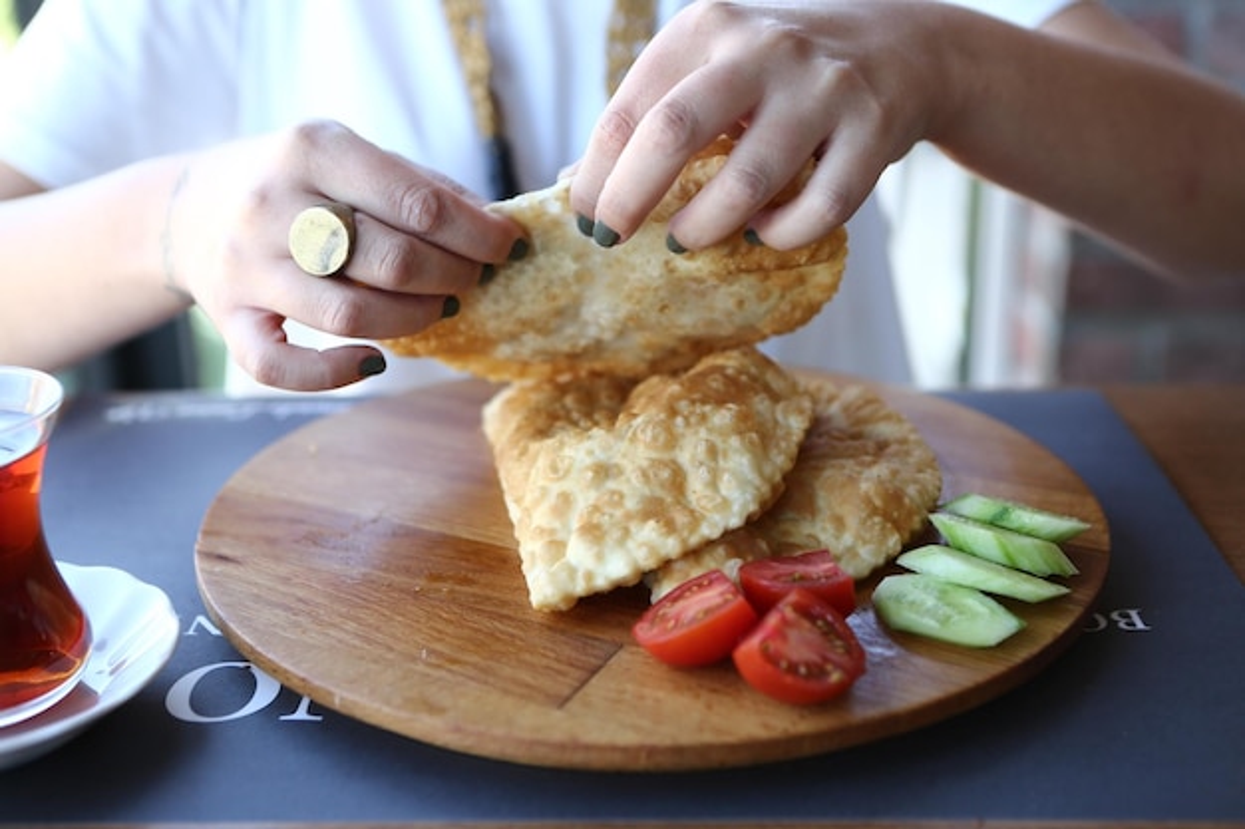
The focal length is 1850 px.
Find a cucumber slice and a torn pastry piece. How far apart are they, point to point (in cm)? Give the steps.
Cucumber slice: at (979, 573), depth ~ 58.3 cm
Torn pastry piece: at (629, 295), depth ~ 65.4 cm
Offset in the image plane ~ 14.3 cm
Depth offset = 65.4 - 58.3 = 7.1 cm
Distance = sqrt(offset in the image plane**2 + depth offset**2) = sqrt(14.3**2 + 7.1**2) = 16.0 cm
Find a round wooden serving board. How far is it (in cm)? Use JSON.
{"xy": [561, 690], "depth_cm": 54.3}
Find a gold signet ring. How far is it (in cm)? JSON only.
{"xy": [323, 239], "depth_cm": 60.3}
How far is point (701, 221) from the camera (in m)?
0.596
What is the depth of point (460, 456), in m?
0.734
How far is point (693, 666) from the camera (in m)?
0.550
